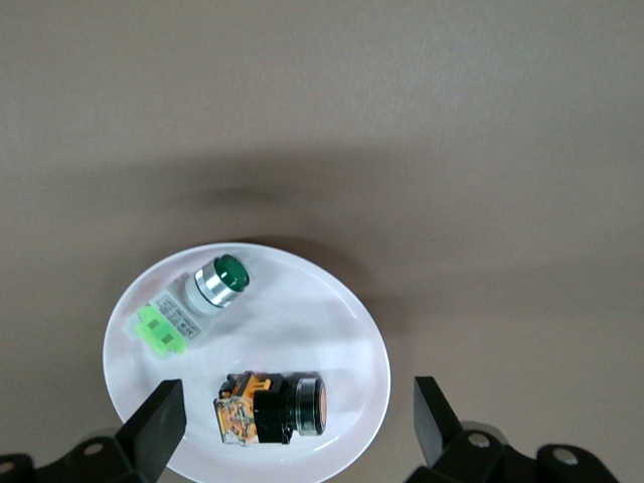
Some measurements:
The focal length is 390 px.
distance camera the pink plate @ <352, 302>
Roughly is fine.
about 9 inches
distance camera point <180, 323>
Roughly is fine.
about 9 inches
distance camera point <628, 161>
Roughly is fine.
about 9 inches
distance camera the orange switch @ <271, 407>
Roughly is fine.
about 9 inches
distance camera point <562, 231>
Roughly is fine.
about 9 inches
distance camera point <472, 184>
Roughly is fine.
about 9 inches
